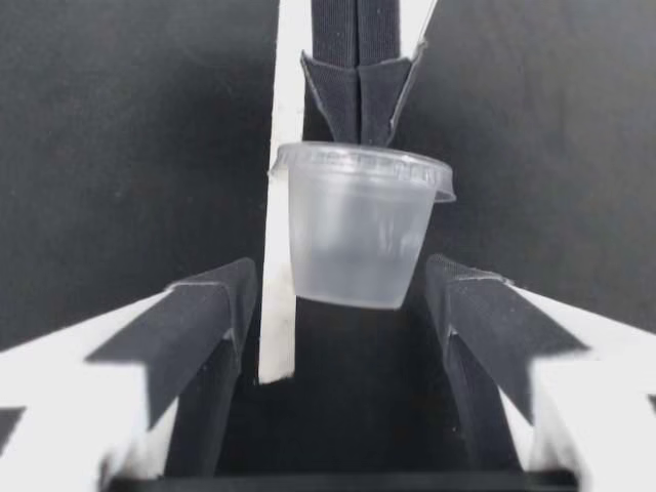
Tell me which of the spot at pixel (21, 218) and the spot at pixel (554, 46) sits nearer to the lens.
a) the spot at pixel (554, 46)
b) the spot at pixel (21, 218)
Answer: b
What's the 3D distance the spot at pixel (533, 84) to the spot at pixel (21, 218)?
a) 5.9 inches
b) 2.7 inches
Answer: a
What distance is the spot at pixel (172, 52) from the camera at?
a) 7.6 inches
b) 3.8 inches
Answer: a
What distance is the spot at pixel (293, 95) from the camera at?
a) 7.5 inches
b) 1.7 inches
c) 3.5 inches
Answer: a
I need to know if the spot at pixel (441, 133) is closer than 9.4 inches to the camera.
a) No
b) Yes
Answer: b
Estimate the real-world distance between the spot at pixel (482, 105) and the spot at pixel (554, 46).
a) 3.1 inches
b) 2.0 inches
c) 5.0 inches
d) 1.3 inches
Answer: d
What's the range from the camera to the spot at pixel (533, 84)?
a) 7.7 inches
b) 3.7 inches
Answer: a
